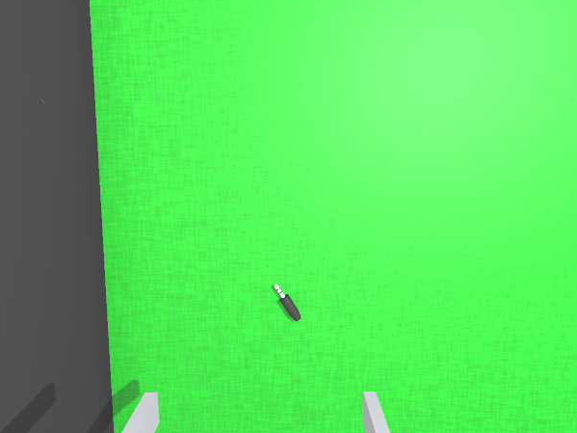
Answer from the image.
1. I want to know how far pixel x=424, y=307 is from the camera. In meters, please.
Close to 0.373 m.
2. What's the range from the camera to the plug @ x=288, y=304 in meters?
About 0.359 m.
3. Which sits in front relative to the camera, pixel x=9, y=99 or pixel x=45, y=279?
Pretty sure it's pixel x=9, y=99.
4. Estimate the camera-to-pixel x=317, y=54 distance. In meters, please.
It's about 0.339 m away.
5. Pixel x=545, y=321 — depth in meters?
Depth: 0.379 m.
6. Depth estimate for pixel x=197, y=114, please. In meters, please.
0.343 m or so.
